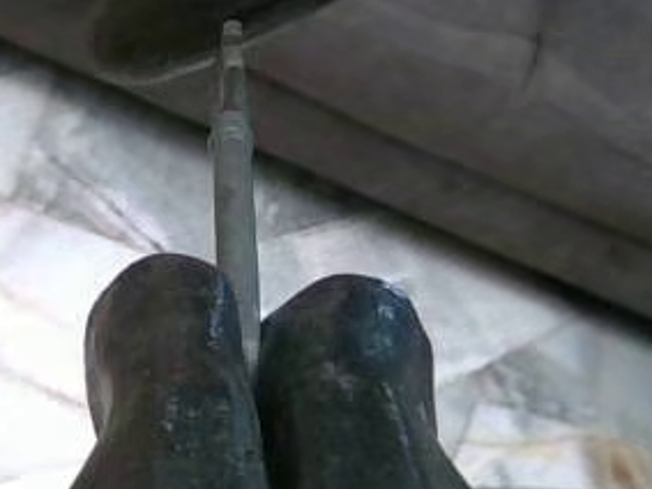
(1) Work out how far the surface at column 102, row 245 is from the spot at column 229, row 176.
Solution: 1006 mm.
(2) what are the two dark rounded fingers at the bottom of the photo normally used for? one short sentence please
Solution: they're normally used for gripping and holding things.
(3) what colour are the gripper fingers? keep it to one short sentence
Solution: the gripper fingers are dark grey, close to black.
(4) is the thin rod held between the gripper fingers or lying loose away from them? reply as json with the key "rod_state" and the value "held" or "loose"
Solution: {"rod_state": "held"}
